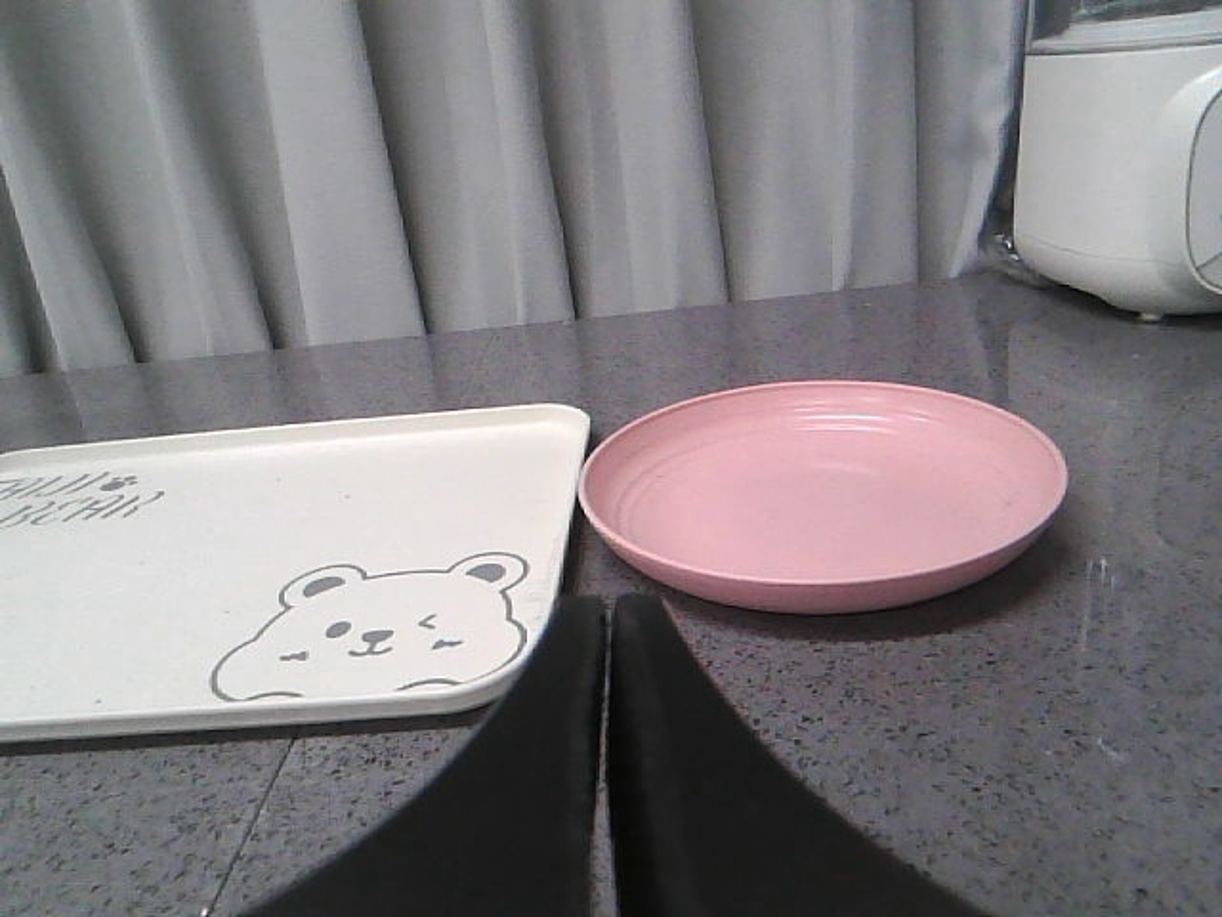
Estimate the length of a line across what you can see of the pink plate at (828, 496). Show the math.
Real size ≈ 18.7 cm
Edge pixels: (579, 496), (1062, 496)
Apparent size = 1062 − 579 = 483 px
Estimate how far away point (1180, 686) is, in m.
0.291
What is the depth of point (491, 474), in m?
0.491
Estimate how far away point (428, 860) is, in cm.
6.3
